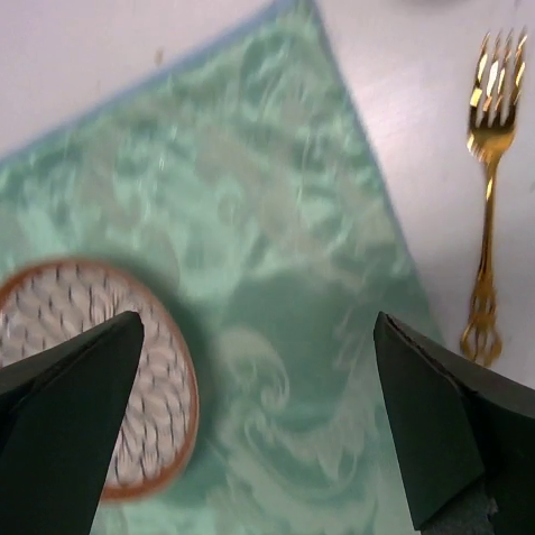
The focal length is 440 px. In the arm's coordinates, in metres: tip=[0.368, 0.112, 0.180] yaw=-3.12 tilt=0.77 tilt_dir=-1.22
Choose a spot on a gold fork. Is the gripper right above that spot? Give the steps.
Gold fork: pixel (491, 126)
Spot straight below the gripper: (338, 263)
Error right in the image ≈ 0.091 m
Error up in the image ≈ 0.089 m
Image right, in the arm's axes = (cos(yaw), sin(yaw)) = (cos(-3.12), sin(-3.12)) = (-1.000, -0.022)
Image up, in the arm's axes = (-sin(yaw), cos(yaw)) = (0.022, -1.000)
Move = error right · image right + error up · image up = 0.091 · (-1.000, -0.022) + 0.089 · (0.022, -1.000) = (-0.089, -0.091) m
Target = tip + move = (0.368, 0.112) + (-0.089, -0.091) = (0.279, 0.021) m
Length of the move = √((-0.089)² + (-0.091)²) = 0.127 m
Lined up (within 0.02 m)? 0.127 ≥ 0.02, so no
